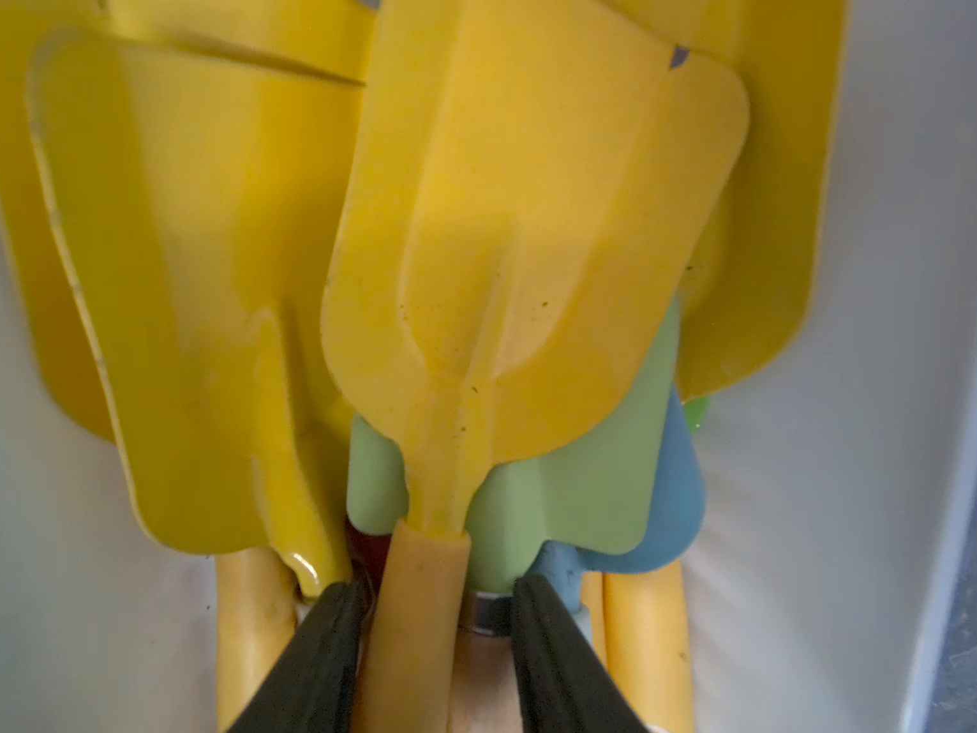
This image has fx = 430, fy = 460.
To grasp the yellow shovel near [519, 230], the jaws have to slide right.
To be aimed dead at the yellow shovel near [519, 230], I should move in my camera view up.
The estimated depth of the yellow shovel near [519, 230] from the camera is 80 millimetres.
